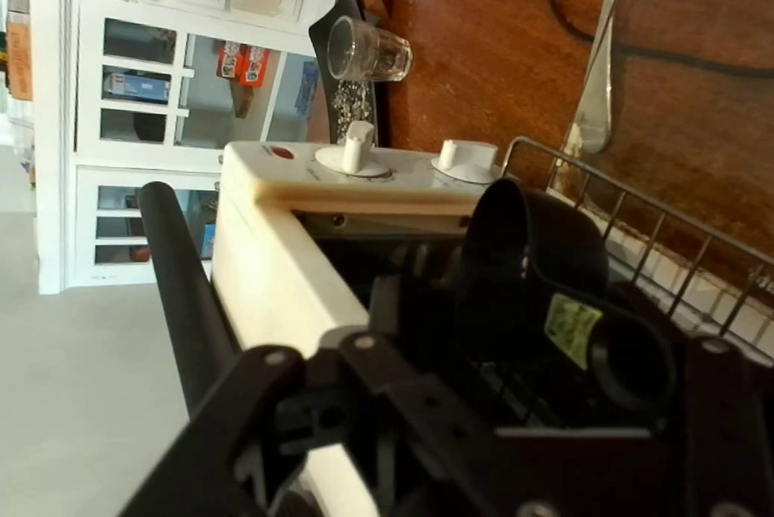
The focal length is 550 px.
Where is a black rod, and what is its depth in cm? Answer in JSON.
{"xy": [178, 285], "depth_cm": 27.6}
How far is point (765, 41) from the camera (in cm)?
25.2
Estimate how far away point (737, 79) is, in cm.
26.2
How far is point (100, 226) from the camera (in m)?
1.746
